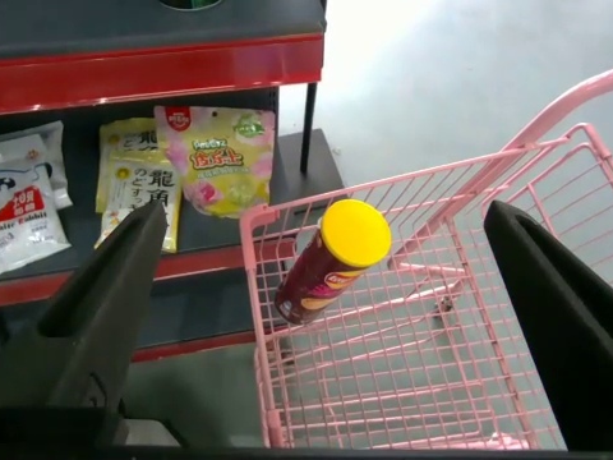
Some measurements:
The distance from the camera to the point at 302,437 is 99.7 cm.
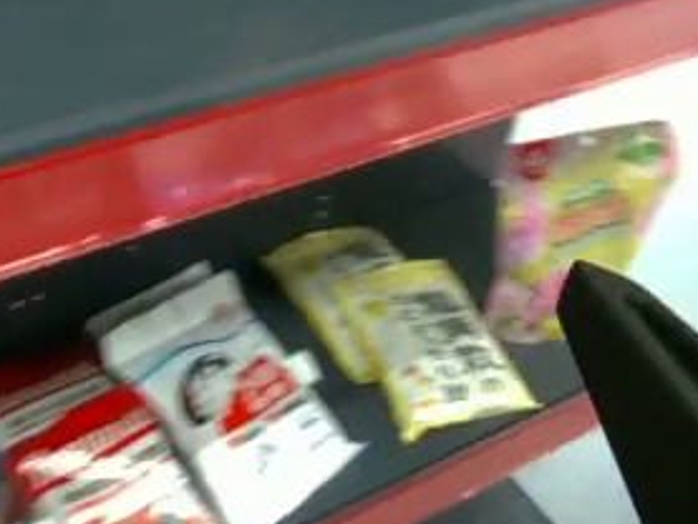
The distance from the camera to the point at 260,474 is 65.7 cm.
